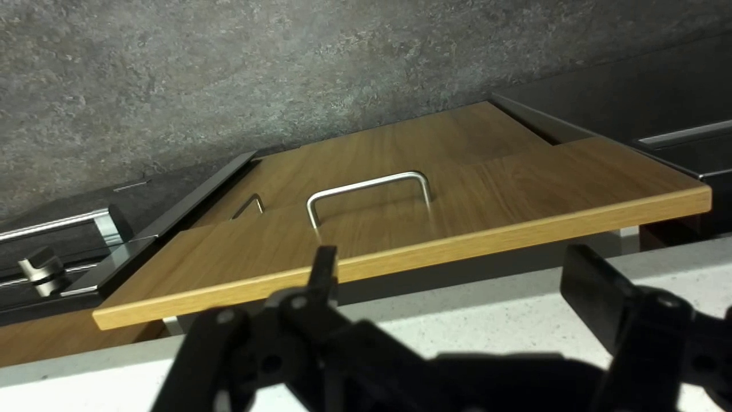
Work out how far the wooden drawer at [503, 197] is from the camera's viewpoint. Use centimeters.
32.6
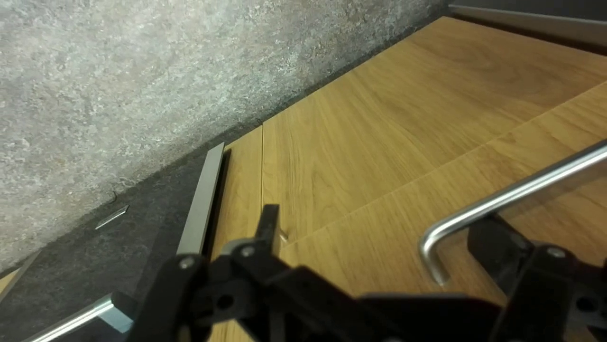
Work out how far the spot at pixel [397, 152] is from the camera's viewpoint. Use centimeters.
45.6
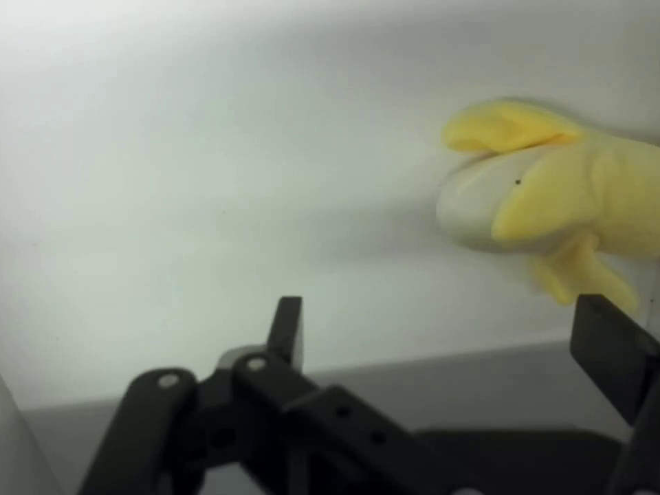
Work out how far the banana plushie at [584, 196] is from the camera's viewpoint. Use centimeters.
19.4
